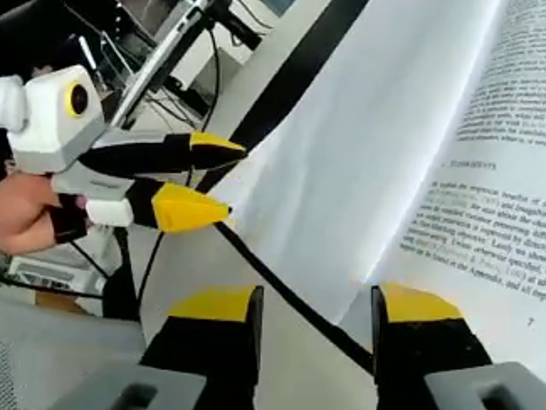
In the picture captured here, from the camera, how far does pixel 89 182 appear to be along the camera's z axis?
231 mm

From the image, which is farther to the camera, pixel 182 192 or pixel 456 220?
pixel 182 192

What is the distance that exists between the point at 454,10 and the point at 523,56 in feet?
0.273

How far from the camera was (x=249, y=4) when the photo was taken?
177.5 centimetres

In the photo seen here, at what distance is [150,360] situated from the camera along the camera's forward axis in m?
0.074

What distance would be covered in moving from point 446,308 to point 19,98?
26.7 cm

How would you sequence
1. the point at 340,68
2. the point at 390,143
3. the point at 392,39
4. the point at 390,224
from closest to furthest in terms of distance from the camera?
the point at 390,224
the point at 390,143
the point at 392,39
the point at 340,68

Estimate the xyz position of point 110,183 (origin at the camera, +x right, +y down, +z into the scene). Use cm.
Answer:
(-11.6, -1.1, 23.3)

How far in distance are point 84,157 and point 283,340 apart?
20.7 cm

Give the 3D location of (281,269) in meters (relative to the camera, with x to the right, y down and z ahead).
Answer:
(0.004, 0.036, 0.194)

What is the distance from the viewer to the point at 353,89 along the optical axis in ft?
0.777

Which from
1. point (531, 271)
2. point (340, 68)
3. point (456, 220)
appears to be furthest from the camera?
point (340, 68)

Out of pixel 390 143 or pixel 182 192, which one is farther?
pixel 182 192

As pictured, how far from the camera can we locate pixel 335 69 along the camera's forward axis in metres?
0.282

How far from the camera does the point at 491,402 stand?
53mm

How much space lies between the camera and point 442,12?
19.0 centimetres

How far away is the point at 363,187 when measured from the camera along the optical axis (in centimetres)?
17.3

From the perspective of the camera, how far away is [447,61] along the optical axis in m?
0.163

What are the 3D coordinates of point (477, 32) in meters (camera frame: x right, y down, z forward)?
(0.110, -0.089, 0.151)

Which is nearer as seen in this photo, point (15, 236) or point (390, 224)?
point (390, 224)

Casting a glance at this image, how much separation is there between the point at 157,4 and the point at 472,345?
2.209ft

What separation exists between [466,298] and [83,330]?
338mm

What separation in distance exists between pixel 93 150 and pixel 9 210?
91 millimetres
